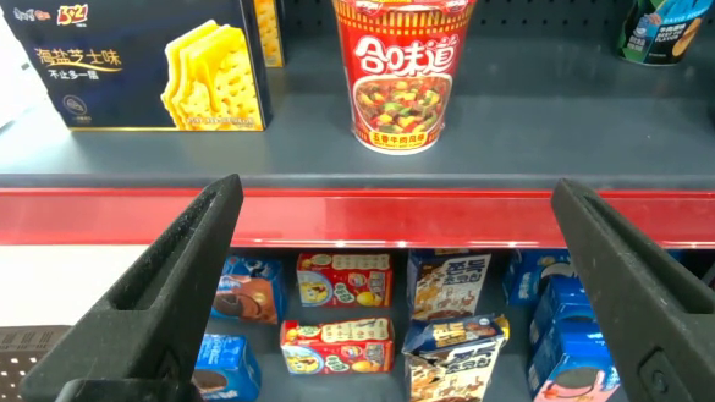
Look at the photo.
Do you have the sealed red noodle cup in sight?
Yes.
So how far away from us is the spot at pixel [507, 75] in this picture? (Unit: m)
0.391 m.
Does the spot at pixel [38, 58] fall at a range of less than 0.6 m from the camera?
Yes.
